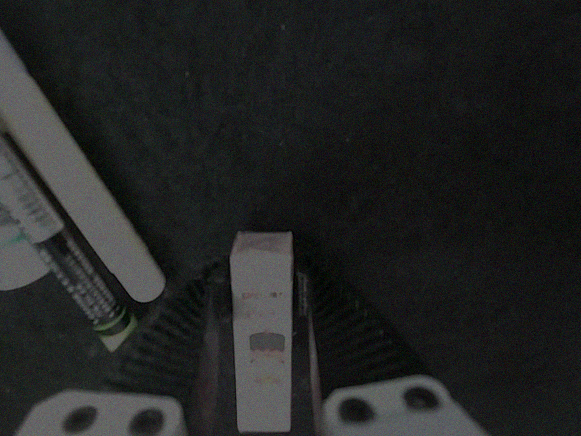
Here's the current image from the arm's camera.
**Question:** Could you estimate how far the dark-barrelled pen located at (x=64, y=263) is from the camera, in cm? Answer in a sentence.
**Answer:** The dark-barrelled pen located at (x=64, y=263) sits 12.3 cm from the camera.

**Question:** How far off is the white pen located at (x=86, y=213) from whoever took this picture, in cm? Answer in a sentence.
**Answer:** The estimated depth of the white pen located at (x=86, y=213) from the camera is 12.0 cm.

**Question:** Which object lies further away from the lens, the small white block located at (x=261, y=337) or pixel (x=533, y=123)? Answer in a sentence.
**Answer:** As for the small white block located at (x=261, y=337) and pixel (x=533, y=123), the farther away is the small white block located at (x=261, y=337).

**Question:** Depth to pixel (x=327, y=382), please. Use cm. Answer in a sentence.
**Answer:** In camera coordinates, pixel (x=327, y=382) has a depth of 8.6 cm.

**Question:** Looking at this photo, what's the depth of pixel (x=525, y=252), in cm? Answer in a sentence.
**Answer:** Pixel (x=525, y=252) has a depth from the camera of 12.0 cm.

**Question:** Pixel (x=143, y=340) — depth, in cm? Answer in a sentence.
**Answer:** The distance from the camera to pixel (x=143, y=340) comes out to 9.5 cm.

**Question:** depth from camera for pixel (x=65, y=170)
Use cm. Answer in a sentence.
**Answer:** Measured from the camera, pixel (x=65, y=170) is 11.5 cm away.

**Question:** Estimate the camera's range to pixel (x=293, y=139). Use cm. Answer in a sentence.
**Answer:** Pixel (x=293, y=139) sits 11.1 cm from the camera.

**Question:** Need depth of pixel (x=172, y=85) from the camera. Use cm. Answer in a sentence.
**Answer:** Relative to the camera, pixel (x=172, y=85) sits at a depth of 10.7 cm.

